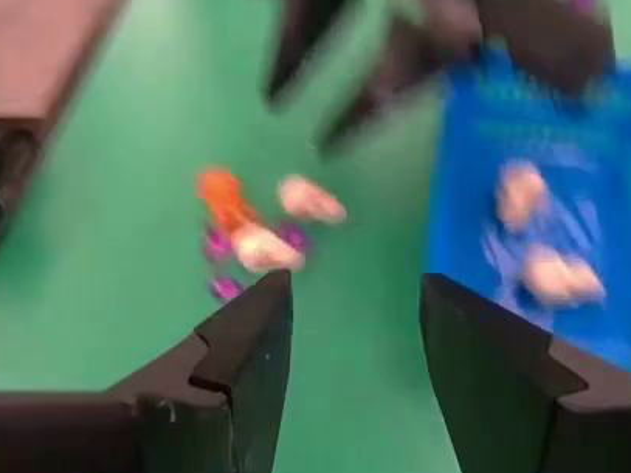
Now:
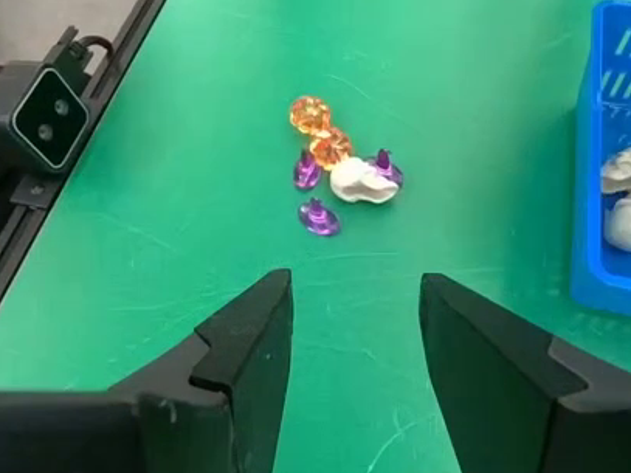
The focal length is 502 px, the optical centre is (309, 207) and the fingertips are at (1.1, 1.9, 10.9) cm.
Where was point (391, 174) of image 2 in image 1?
[297, 243]
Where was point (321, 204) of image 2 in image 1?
[230, 277]
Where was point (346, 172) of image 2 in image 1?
[253, 244]
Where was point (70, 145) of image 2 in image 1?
out of view
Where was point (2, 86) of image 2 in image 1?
out of view
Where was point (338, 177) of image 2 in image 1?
[245, 249]
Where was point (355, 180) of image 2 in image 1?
[262, 252]
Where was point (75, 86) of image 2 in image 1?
out of view
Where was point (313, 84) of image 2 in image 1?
[221, 156]
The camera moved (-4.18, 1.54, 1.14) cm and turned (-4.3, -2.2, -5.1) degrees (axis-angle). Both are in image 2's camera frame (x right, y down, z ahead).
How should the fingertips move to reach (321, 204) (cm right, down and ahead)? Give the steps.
Same point in image 1: (230, 277)
Lens distortion: small
Corrected for the turn = (230, 277) rotated by (4.3, 2.2, 5.1) degrees = (246, 232)
Disparity in x = 246 − 321 = -75 px
Pixels from centre = 246 − 309 = -63 px
Depth = (focal length × move right − pixels from centre × move ahead) / disparity = (502 × (-4.18) − (-63) × 1.14) / (-75) = (-2098.36 − (-71.82)) / (-75) = -2026.54 / (-75) = 27.0 cm
Right of the camera = (x − centre x) × depth / focal length = (321 − 309) × 27.0 / 502 = 0.6 cm
Down from the camera = (y − centre y) × depth / focal length = (204 − 207) × 27.0 / 502 = -0.2 cm
Offset = (right, down, depth) − fingertips = (0.6, -0.2, 27.0) − (1.1, 1.9, 10.9) = (-0.5, -2.1, 16.1) cm
Between the fingers? no
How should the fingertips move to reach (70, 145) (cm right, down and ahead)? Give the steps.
Same point in image 1: out of view, so can't triangulate
Depth by eye ≈ 28.8 cm
Right of the camera = (x − centre x) × depth / focal length = (70 − 309) × 28.8 / 502 = -13.7 cm
Down from the camera = (y − centre y) × depth / focal length = (145 − 207) × 28.8 / 502 = -3.6 cm
Offset = (right, down, depth) − fingertips = (-13.7, -3.6, 28.8) − (1.1, 1.9, 10.9) = (-14.8, -5.5, 17.9) cm
Between the fingers? no
